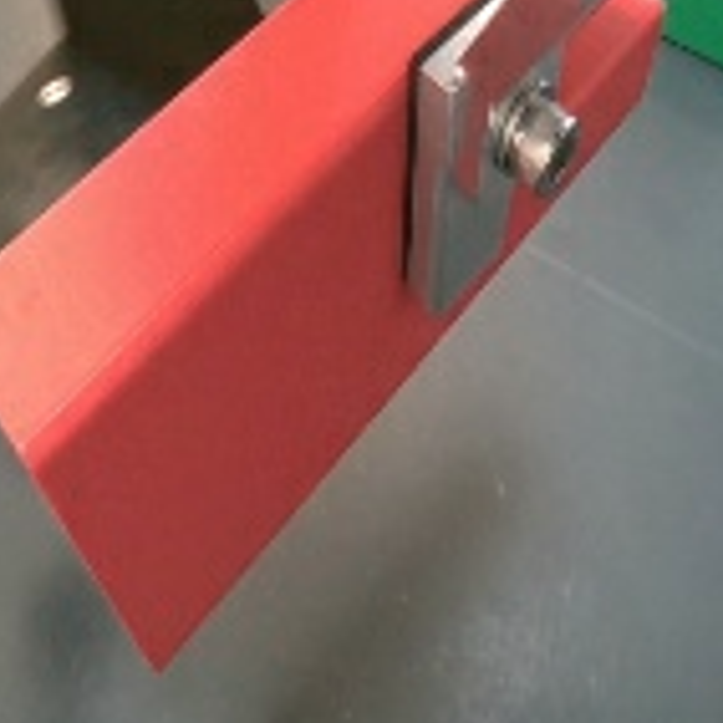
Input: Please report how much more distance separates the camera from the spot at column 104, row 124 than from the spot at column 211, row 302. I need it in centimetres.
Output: about 20.9 cm
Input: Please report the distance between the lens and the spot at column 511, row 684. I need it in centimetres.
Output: about 23.7 cm
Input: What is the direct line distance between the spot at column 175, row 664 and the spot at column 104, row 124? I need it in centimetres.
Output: about 17.3 cm
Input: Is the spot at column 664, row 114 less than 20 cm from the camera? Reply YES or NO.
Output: NO
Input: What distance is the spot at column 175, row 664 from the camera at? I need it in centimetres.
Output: about 23.9 cm
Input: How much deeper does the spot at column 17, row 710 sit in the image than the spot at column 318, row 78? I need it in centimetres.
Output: about 10.5 cm
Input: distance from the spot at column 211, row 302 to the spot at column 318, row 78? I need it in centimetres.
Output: about 3.4 cm
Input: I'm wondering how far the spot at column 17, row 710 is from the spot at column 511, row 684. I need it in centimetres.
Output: about 14.6 cm
